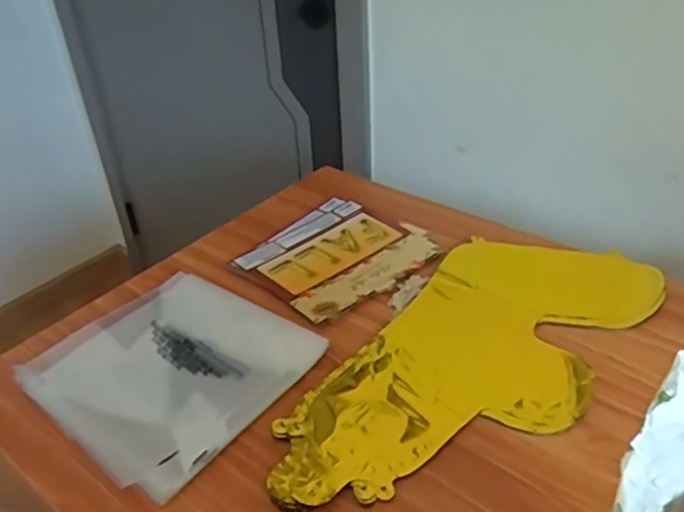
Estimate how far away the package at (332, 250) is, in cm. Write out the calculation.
Edges: (233, 263), (438, 246)
Actual size ~ 24.4 cm
Apparent size = sqrt((438 - 233)**2 + (263 - 246)**2) = 206 px
Focal length ~ 610 px
Depth = focal length * actual size / apparent size = 610 * 24.4 / 206 = 72.3 cm
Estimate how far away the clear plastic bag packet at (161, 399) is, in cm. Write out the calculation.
Edges: (121, 488), (298, 324)
Actual size ~ 23.0 cm
Apparent size = sqrt((298 - 121)**2 + (488 - 324)**2) = 241 px
Depth = focal length * actual size / apparent size = 610 * 23.0 / 241 = 58.2 cm
